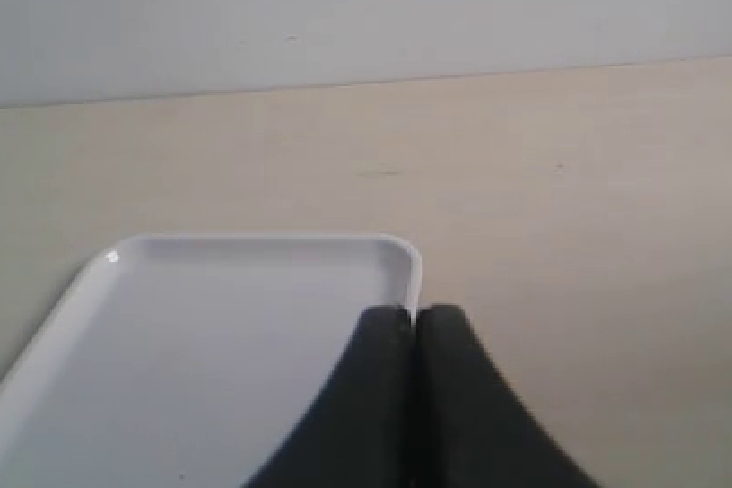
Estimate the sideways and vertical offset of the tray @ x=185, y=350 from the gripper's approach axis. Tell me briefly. You'd move 110 millimetres to the left and 192 millimetres down.
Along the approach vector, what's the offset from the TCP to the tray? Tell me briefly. 284 millimetres.
